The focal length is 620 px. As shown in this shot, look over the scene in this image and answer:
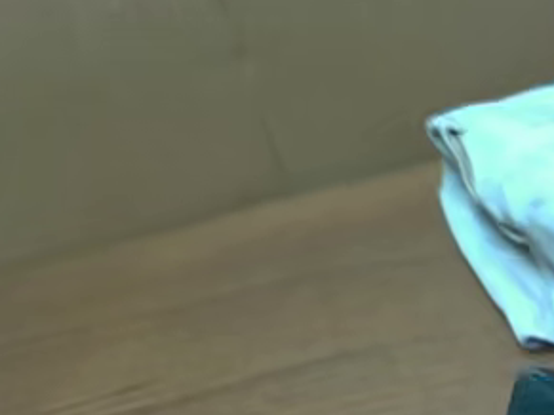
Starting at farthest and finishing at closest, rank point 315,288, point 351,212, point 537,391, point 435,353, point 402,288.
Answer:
point 351,212
point 315,288
point 402,288
point 435,353
point 537,391

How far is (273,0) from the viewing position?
1.918 ft

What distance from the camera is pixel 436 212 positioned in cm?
54.0

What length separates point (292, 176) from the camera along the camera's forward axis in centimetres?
66.8

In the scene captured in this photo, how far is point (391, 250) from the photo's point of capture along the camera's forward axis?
1.678 feet

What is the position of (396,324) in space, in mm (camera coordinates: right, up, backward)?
(79, -78, -430)

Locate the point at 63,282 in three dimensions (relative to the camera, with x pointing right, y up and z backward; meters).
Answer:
(-0.231, -0.081, -0.655)

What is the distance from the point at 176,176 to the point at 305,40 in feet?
0.667

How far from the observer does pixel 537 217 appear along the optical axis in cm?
39.0

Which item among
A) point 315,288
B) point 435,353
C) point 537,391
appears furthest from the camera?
point 315,288

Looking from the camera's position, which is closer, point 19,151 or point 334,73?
point 334,73

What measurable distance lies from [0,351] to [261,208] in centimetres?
29.2

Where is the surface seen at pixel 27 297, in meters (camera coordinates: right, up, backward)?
(-0.269, -0.097, -0.648)

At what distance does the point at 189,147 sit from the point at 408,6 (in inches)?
10.29

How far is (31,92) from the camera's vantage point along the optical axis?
2.088 feet

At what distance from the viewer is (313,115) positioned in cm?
63.6

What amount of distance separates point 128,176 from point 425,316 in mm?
380

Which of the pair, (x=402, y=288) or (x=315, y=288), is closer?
(x=402, y=288)

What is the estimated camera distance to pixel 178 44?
1.993 feet

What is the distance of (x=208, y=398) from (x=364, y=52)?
1.179ft

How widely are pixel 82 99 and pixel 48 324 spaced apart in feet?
0.770

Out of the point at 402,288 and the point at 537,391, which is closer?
the point at 537,391

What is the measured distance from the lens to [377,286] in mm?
474
